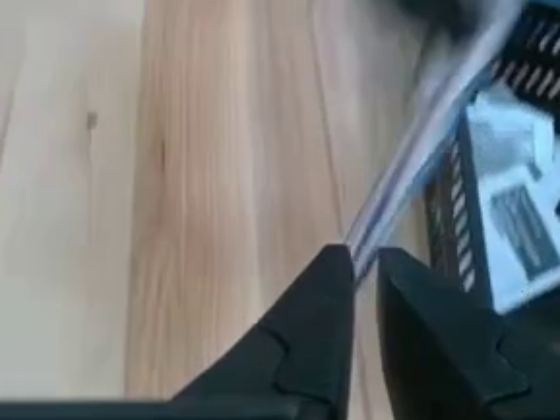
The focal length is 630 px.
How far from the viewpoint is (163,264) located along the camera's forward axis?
0.209m

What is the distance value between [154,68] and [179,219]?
6.7 centimetres

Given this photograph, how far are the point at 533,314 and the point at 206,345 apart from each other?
0.408ft

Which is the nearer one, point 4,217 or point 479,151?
point 4,217

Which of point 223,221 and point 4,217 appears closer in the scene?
point 4,217

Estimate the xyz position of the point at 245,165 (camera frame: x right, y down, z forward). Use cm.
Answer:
(-1.3, -1.7, 23.6)

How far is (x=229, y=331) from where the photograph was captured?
0.671 ft

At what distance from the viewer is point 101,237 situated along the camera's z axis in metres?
0.208

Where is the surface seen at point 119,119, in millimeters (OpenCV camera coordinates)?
(-59, -34, 231)

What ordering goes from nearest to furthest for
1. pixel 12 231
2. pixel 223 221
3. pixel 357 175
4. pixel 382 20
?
pixel 12 231 < pixel 223 221 < pixel 357 175 < pixel 382 20

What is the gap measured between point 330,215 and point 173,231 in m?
0.059

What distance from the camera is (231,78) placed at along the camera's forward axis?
0.254m

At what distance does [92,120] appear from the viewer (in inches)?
8.94

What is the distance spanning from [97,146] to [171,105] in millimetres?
33

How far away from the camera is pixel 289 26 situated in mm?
278

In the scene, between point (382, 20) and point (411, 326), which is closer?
point (411, 326)

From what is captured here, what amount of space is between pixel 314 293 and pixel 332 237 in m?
0.147

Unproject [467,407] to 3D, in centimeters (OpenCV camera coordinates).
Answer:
(1.9, 2.0, 6.4)

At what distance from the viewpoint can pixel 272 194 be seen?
233 mm

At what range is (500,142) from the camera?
0.256 metres

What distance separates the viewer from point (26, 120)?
220 millimetres

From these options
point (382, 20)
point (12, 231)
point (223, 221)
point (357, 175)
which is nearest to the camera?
point (12, 231)

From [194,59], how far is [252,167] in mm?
55
